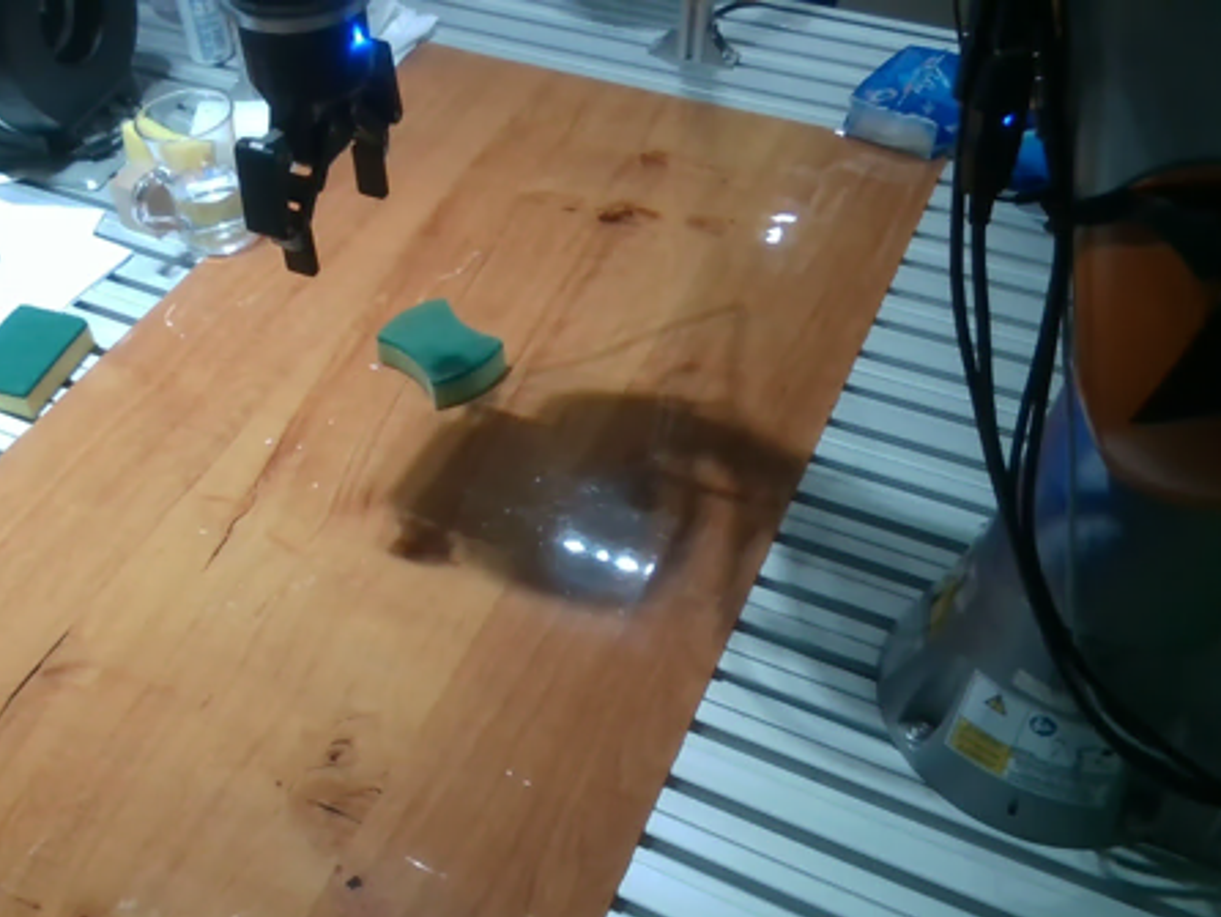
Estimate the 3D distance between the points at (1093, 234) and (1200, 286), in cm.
4.5
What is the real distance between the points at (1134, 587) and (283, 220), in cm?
51.4
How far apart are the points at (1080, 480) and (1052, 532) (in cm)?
12.8
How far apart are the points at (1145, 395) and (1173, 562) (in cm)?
18.8
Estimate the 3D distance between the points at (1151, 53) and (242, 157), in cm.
47.5
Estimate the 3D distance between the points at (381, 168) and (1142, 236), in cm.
50.1
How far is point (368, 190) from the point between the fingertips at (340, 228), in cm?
4.2
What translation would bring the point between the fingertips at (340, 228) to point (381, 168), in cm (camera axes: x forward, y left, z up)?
0.4, -2.7, 4.1
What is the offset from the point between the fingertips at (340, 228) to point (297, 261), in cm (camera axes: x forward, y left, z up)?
-4.5, 2.2, -3.0
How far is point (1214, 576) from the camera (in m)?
0.643
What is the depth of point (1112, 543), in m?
0.655
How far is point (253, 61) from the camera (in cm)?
72.3
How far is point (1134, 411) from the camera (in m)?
0.504
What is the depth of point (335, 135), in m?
0.762
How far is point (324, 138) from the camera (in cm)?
75.6
